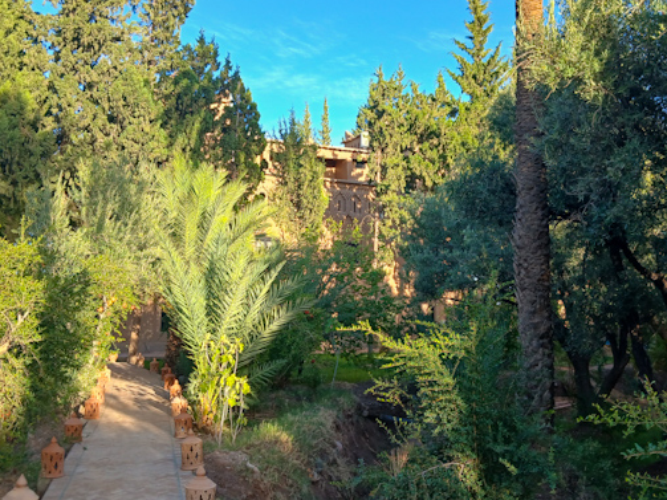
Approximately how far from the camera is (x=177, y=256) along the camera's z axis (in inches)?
430

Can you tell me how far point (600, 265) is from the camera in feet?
38.1

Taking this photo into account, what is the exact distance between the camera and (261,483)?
8.40m

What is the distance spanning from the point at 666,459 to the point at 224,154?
56.4ft

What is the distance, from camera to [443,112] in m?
27.7

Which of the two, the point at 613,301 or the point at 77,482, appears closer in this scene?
the point at 77,482

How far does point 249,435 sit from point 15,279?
4792 mm

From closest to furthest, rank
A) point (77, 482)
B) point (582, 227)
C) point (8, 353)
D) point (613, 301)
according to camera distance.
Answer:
point (8, 353)
point (77, 482)
point (582, 227)
point (613, 301)

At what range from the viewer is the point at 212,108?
24.1 meters

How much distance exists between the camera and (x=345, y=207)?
97.2 feet

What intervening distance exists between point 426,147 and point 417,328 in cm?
1438

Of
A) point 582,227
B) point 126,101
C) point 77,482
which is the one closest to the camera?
point 77,482

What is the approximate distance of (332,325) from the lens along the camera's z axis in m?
13.3

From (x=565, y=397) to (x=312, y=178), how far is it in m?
13.1

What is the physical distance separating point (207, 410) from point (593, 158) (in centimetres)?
694

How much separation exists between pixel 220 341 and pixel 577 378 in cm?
796

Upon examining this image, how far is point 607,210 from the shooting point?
8764 mm

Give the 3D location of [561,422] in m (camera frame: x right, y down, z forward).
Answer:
(4.92, 3.72, 13.68)

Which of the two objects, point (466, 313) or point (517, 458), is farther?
point (466, 313)

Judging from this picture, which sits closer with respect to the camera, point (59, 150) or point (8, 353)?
point (8, 353)

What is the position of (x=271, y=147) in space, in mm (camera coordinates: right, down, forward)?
(-2590, -4252, 26658)

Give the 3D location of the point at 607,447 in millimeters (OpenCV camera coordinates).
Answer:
(5062, 3642, 11674)

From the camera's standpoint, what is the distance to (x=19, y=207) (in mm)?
20798
